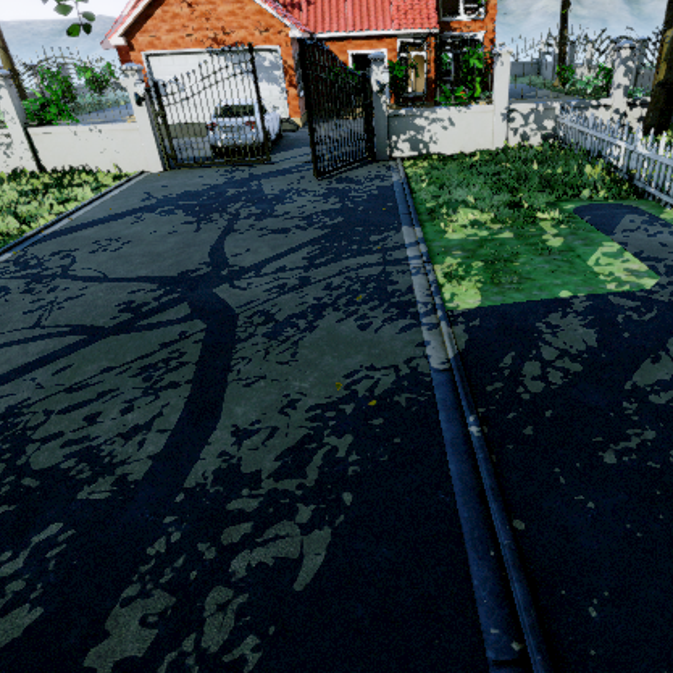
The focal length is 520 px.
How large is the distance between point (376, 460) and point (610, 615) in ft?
6.19

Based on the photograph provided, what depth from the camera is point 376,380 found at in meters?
4.98

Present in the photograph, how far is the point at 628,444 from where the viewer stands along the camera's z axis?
3699 mm

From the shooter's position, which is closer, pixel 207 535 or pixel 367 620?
pixel 367 620

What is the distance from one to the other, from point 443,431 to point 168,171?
13157 mm

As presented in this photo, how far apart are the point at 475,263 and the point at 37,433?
18.0ft

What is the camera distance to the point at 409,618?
9.38 ft

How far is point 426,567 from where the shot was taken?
3130mm

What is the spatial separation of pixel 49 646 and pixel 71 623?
0.45ft

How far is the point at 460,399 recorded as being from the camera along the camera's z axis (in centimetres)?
451

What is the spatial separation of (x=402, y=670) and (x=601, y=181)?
1012 centimetres

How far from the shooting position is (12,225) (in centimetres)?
1070

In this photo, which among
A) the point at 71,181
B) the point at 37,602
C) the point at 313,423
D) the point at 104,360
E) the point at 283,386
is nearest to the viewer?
the point at 37,602

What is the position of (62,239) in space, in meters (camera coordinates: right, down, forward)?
(-4.82, -1.72, 10.01)

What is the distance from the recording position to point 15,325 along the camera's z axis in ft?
22.6

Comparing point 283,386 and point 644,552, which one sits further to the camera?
point 283,386

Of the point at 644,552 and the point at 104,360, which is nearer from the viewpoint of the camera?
the point at 644,552

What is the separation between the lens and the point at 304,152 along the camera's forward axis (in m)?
16.3

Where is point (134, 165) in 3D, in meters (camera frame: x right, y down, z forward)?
(-5.44, -4.70, 15.20)

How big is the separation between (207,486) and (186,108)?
2093 centimetres

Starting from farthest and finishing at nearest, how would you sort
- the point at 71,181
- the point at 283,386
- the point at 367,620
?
the point at 71,181
the point at 283,386
the point at 367,620

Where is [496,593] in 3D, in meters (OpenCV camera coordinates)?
(0.95, 1.52, 2.92)

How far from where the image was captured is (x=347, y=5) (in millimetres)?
23473
